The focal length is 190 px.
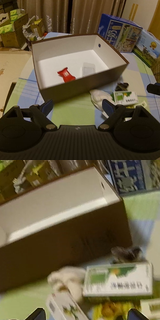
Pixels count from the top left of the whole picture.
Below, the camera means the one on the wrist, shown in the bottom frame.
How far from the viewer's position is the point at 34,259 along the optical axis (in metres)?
0.40

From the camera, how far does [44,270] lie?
0.42 metres

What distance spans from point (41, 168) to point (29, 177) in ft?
0.34

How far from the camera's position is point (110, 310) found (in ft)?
0.98

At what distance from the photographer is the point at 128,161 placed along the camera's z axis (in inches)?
19.72

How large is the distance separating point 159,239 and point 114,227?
110 mm

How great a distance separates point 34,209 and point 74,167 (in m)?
1.38

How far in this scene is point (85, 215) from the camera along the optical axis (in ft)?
1.15

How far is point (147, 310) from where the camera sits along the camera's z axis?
26.9 centimetres

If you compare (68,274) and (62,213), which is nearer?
(68,274)

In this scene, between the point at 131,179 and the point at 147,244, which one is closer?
the point at 147,244

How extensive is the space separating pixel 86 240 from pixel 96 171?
0.25m

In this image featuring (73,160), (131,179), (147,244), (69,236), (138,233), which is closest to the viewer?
(69,236)

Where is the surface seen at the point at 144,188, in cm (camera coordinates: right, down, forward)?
(18.8, -15.4, 55.2)

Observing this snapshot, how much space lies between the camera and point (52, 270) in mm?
425

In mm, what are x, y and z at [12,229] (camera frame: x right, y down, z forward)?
(-219, -39, 623)

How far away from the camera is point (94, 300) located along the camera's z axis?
0.33m
